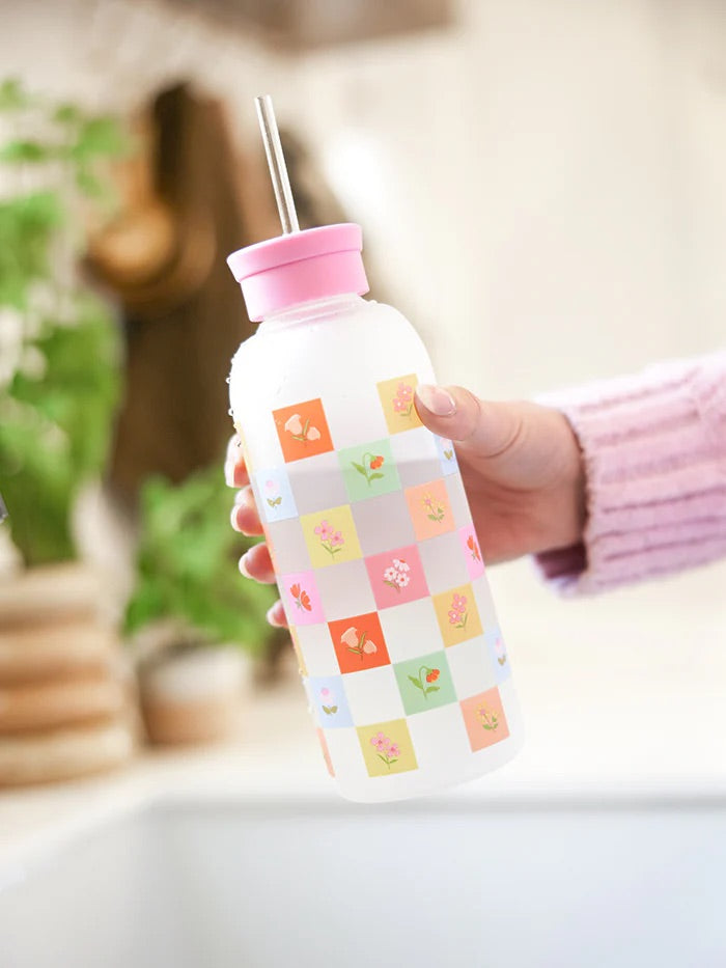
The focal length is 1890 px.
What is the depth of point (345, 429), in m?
0.643
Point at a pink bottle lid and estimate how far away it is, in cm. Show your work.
Location: (300, 268)
Edges: (240, 284), (360, 252)
Apparent size = sqrt((360 - 240)^2 + (284 - 252)^2) = 124 px
Real size ≈ 4.2 cm
Distance from the camera = focal length * real size / apparent size = 1890 * 4.2 / 124 = 64.0 cm
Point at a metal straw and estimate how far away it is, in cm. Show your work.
Location: (277, 164)
Edges: (262, 95), (291, 231)
Apparent size = sqrt((291 - 262)^2 + (231 - 95)^2) = 139 px
Real size ≈ 4.8 cm
Distance from the camera = focal length * real size / apparent size = 1890 * 4.8 / 139 = 65.3 cm
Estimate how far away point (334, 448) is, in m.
0.644
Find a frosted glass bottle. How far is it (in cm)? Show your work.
Location: (365, 528)
Edges: (290, 238), (436, 785)
Apparent size = sqrt((436 - 290)^2 + (785 - 238)^2) = 566 px
Real size ≈ 19.6 cm
Distance from the camera = focal length * real size / apparent size = 1890 * 19.6 / 566 = 65.4 cm
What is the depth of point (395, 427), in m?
0.650
